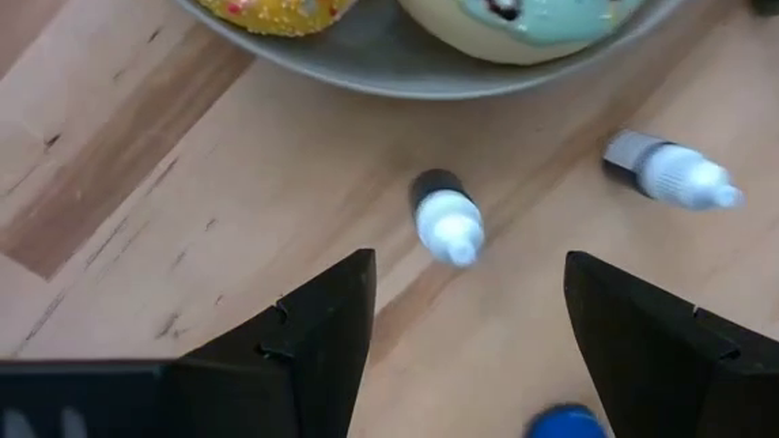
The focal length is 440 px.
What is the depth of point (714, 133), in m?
0.16
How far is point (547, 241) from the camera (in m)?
0.16
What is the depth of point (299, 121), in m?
0.14
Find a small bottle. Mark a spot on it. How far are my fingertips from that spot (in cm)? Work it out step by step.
Where the fingertips would meet: pixel (479, 274), depth: about 11.0 cm
Small bottle: pixel (449, 218), depth: about 11.1 cm
Forward = object depth - fingertip depth = 11.1 - 11.0 = 0.1 cm
Right of the fingertips: about -0.7 cm
Down from the fingertips: about -1.4 cm
Total distance = sqrt(forward^2 + right^2 + down^2) = sqrt(0.1^2 + (-0.7)^2 + (-1.4)^2) = 1.6 cm
